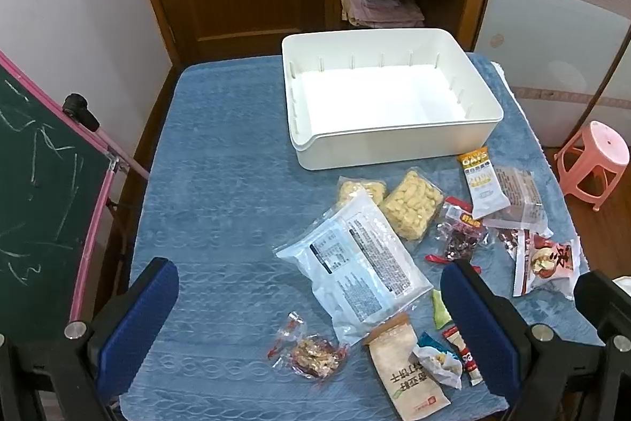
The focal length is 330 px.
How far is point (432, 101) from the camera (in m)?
0.555
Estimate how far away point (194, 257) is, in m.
0.411
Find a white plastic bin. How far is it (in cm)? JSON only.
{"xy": [394, 139], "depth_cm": 42.7}
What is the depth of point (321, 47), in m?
0.570
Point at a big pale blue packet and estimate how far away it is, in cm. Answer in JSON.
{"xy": [356, 262], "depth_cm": 35.3}
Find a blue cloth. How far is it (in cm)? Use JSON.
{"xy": [212, 182], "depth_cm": 47.9}
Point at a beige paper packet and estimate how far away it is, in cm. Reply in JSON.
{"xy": [402, 375], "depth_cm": 29.5}
